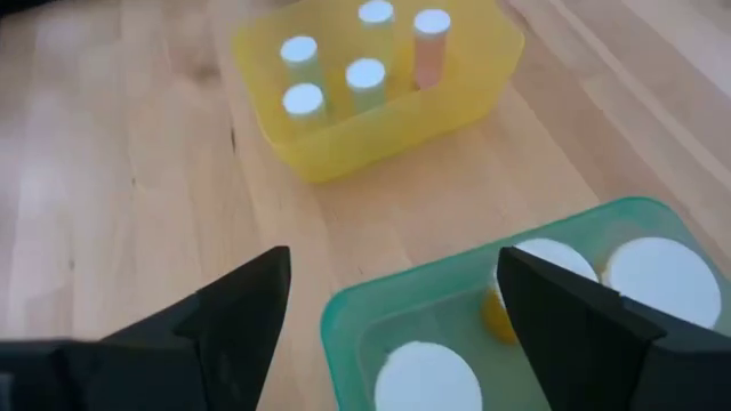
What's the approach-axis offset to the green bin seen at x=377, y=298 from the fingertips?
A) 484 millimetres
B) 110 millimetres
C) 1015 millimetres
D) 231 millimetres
B) 110 millimetres
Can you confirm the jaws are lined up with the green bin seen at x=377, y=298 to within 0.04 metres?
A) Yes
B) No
B) No
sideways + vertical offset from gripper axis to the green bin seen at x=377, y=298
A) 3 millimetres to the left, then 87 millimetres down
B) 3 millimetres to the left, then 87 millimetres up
A) 3 millimetres to the left, then 87 millimetres down
